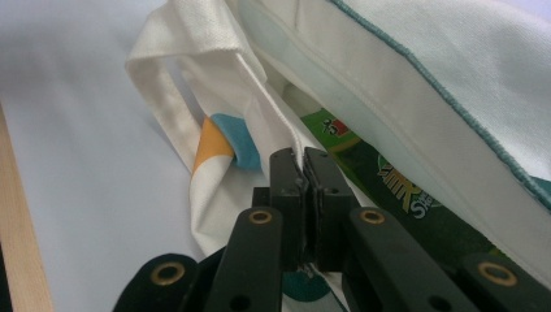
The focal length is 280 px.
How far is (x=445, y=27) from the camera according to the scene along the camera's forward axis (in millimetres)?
171

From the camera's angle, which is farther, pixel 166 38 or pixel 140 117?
pixel 140 117

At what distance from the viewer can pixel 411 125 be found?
0.313 feet

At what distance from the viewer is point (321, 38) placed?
0.11 m

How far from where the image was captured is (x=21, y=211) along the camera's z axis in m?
0.19

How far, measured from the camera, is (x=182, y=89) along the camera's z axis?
0.21 metres

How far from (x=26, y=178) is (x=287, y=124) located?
0.685 ft

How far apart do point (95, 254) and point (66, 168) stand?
7.3 centimetres

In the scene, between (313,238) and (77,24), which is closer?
(313,238)

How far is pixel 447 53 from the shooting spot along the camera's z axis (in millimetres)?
173

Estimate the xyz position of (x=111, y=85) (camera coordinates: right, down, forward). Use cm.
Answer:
(-14.2, -6.1, 24.3)

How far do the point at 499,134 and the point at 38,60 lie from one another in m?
0.37

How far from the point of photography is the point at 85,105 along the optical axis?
0.764 ft

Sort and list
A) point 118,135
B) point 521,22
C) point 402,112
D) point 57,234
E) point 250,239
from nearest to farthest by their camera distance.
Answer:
point 250,239
point 402,112
point 521,22
point 57,234
point 118,135

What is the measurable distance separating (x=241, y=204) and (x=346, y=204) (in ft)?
0.36

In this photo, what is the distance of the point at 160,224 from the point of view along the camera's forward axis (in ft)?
0.60

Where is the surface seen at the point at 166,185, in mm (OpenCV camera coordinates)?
(-75, 21, 196)
